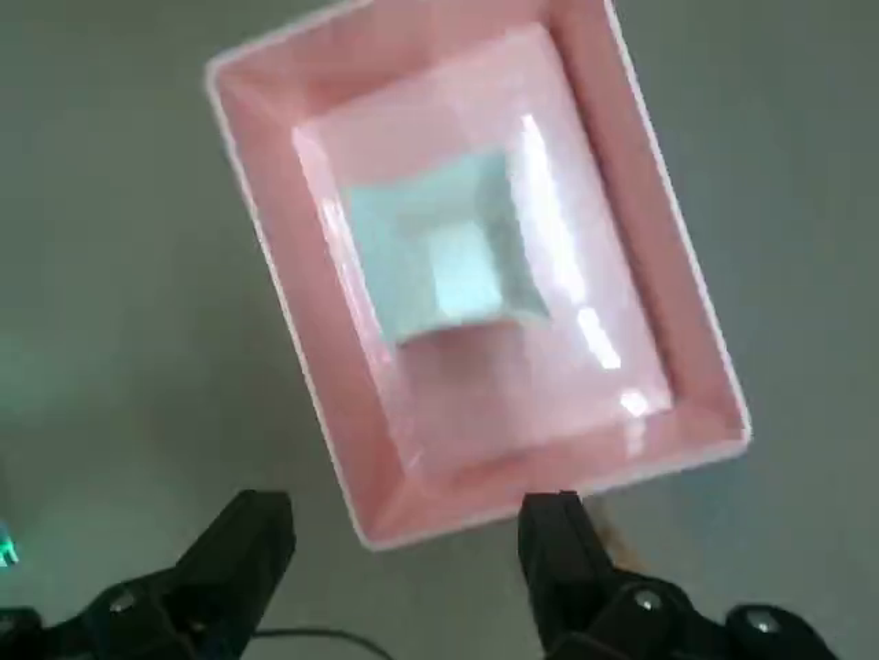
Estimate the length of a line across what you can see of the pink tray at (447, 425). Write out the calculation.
Actual span ≈ 23.7 cm
Opposite edges: (285, 314), (669, 186)
Span in pixels = √((669 - 285)² + (314 - 186)²) = 405 px
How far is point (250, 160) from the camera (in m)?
0.34
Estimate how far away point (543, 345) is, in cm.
40.5
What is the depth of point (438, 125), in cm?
40.7
